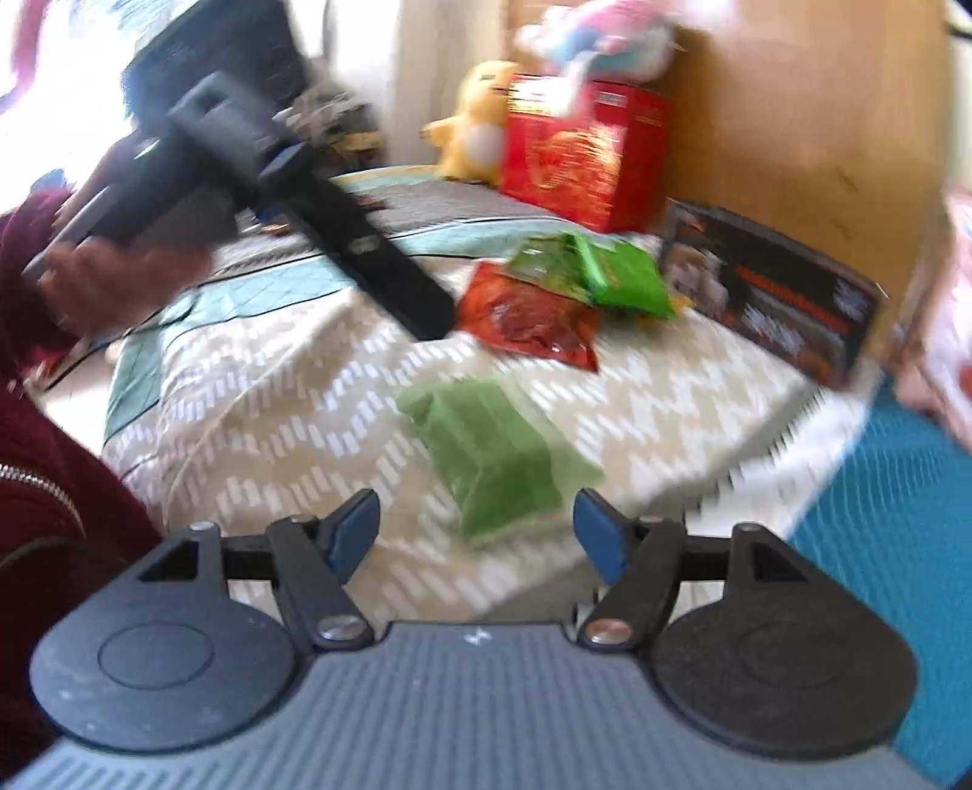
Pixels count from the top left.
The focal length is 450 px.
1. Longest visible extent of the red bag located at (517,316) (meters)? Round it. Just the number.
0.09
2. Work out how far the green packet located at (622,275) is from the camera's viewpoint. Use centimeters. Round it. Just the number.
28
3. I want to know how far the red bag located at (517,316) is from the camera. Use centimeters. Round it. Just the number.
26
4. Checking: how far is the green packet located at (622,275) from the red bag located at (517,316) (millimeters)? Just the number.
79
